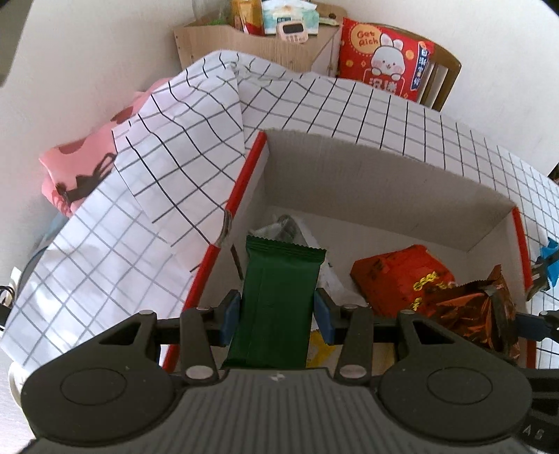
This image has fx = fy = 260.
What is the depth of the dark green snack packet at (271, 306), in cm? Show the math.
Physical size: about 3.7 cm
Edge pixels: (241, 301), (312, 314)
Size in the image = sqrt((312 - 241)^2 + (314 - 301)^2) = 72 px
Distance from the camera = focal length * physical size / size in the image = 260 * 3.7 / 72 = 13.4 cm
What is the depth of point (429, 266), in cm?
19.8
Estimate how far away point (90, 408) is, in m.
0.037
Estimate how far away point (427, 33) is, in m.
0.650
